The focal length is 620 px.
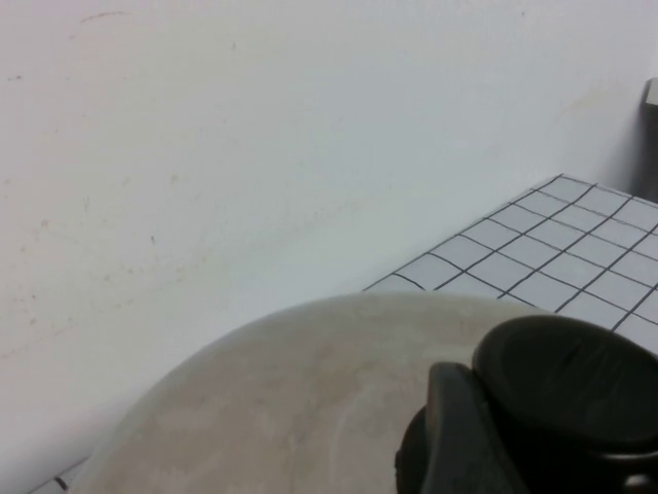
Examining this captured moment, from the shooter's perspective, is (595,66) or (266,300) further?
(595,66)

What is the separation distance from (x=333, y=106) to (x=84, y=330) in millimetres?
196

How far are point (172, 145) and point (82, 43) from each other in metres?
0.066

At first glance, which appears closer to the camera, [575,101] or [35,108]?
[35,108]

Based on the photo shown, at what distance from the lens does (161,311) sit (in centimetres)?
35.2

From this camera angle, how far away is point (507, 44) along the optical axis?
1.647ft

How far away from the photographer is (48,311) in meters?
0.302

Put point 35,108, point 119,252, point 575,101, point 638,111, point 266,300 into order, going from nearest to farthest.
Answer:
1. point 35,108
2. point 119,252
3. point 266,300
4. point 575,101
5. point 638,111

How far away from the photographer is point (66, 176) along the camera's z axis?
28.2 cm

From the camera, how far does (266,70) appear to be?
1.116 ft

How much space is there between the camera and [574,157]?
0.685m

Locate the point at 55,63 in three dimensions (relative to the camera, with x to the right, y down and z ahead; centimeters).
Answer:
(-11.2, -8.0, 26.1)

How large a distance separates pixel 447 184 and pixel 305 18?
0.221 meters

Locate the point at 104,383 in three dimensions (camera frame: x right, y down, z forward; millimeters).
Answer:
(-121, 70, 343)

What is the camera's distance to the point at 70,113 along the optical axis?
27.3 cm

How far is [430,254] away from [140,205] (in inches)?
11.31

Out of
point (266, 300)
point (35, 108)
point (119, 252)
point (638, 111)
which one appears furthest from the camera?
point (638, 111)

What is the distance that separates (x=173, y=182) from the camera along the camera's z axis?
32.5 cm

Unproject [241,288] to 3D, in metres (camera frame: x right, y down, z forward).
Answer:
(-0.053, 0.021, 0.391)

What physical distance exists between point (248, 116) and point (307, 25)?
0.062 m

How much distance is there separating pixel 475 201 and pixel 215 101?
311 mm

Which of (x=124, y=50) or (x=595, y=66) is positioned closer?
(x=124, y=50)

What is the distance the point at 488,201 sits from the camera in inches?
22.94
